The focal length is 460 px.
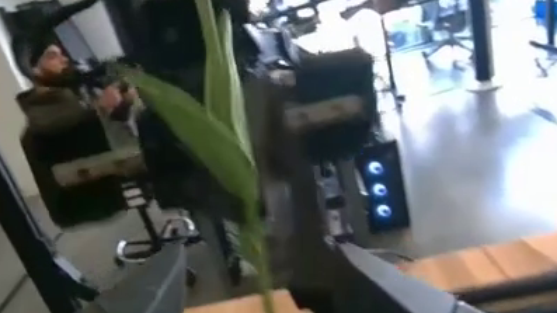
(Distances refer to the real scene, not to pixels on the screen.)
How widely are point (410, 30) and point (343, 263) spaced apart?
15.184ft

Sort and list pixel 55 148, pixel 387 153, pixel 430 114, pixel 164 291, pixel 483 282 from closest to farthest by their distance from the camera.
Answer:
1. pixel 164 291
2. pixel 55 148
3. pixel 483 282
4. pixel 387 153
5. pixel 430 114

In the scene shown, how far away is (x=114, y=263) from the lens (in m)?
2.689

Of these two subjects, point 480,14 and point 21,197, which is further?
point 480,14

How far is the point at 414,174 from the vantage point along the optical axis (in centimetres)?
282.3

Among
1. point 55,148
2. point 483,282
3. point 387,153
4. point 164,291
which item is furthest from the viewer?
point 387,153

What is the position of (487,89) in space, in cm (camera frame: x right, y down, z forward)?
(156.7, -50.0, 370.7)

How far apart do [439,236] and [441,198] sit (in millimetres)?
345

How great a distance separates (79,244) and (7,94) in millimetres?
1745

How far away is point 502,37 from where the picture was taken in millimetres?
4253

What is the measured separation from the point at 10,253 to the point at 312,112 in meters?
3.718

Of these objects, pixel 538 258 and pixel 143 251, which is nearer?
pixel 538 258

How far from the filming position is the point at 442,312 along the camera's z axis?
74 mm

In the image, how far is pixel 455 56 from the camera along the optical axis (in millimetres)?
4449

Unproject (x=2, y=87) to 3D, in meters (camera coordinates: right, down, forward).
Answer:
(-2.448, -0.616, 3.845)

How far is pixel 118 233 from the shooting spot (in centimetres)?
305.2

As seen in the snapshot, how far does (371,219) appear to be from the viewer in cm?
229.0

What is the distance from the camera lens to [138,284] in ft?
0.254

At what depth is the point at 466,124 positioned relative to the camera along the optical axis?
326.6 cm

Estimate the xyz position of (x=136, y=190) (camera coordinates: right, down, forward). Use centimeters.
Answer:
(-7.4, 1.7, 23.2)

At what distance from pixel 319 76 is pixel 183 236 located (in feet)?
8.138

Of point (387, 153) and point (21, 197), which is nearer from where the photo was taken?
point (21, 197)

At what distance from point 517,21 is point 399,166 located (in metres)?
2.835
